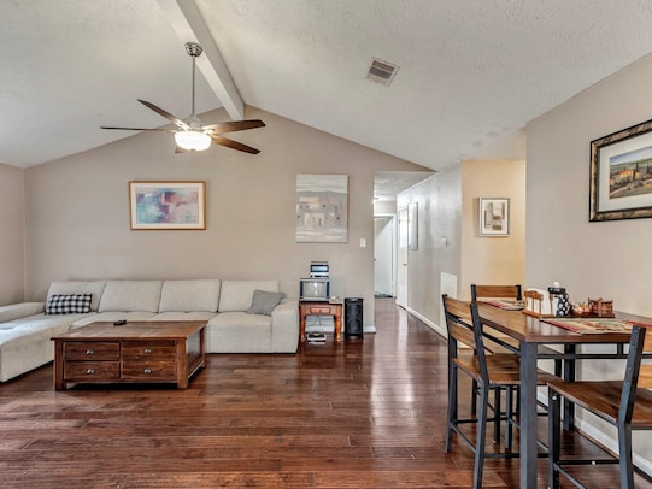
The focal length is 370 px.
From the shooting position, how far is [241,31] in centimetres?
317

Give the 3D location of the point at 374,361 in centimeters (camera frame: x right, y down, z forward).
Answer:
(52, 130, 408)

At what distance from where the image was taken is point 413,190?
263 inches

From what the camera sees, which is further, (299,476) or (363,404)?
(363,404)

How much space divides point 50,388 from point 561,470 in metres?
3.91

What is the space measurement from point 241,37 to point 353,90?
117cm

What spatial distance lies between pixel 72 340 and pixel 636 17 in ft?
14.9

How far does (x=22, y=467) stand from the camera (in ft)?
6.89

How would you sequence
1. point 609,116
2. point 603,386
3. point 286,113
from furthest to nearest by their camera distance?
point 286,113, point 609,116, point 603,386

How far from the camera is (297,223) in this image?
5.33 m

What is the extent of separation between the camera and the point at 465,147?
13.8ft

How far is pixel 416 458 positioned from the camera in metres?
2.28

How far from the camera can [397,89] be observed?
338cm

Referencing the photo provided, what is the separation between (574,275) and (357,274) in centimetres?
301

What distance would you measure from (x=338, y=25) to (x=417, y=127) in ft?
5.47

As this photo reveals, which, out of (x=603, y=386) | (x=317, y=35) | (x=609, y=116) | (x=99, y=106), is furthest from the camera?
(x=99, y=106)

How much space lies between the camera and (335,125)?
4.87 meters

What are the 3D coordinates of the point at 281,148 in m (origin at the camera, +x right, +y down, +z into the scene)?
(-0.66, -1.40, 5.28)

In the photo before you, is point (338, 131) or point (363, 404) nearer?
point (363, 404)

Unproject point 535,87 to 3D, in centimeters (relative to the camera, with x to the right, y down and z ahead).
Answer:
(154, -116, 275)

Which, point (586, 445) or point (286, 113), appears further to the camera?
point (286, 113)

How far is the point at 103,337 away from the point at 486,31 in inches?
151

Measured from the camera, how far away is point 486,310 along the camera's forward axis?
244 cm
